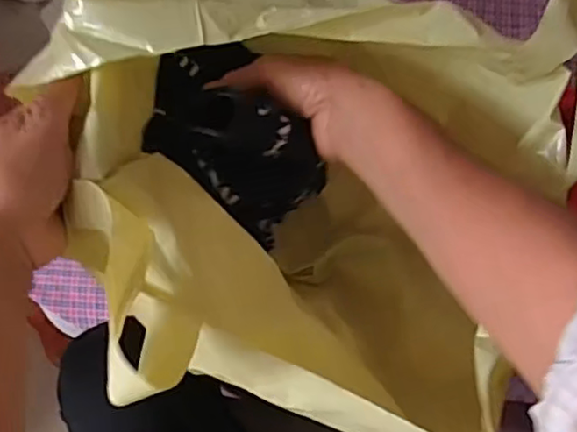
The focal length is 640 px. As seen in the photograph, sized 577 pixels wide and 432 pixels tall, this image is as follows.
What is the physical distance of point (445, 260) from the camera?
1.140ft

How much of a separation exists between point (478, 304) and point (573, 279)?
0.058m

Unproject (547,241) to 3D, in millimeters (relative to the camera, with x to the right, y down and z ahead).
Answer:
(120, 12, 294)

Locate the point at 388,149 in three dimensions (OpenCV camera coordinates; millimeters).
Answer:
(58, -38, 374)

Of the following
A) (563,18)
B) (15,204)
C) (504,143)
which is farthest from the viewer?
(504,143)

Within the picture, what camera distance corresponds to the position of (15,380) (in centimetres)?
32.5

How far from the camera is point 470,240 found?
326 mm

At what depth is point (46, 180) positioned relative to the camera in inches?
12.98

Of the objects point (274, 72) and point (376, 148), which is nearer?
point (376, 148)

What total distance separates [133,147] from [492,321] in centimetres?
22.2

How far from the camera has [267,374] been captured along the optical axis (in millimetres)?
345

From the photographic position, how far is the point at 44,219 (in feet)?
1.091

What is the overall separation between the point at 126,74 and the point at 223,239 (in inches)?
4.27

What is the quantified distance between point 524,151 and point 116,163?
0.248 metres

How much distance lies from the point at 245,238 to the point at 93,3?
156mm

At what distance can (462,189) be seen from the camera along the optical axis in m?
0.333

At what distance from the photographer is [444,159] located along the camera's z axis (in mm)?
352

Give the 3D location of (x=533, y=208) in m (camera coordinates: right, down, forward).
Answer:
(0.118, -0.003, 0.308)

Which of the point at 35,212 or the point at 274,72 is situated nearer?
the point at 35,212

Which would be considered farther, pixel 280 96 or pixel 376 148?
pixel 280 96

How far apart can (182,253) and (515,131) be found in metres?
0.233

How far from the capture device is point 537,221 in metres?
0.301

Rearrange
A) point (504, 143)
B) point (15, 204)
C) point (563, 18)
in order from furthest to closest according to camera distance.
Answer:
1. point (504, 143)
2. point (563, 18)
3. point (15, 204)
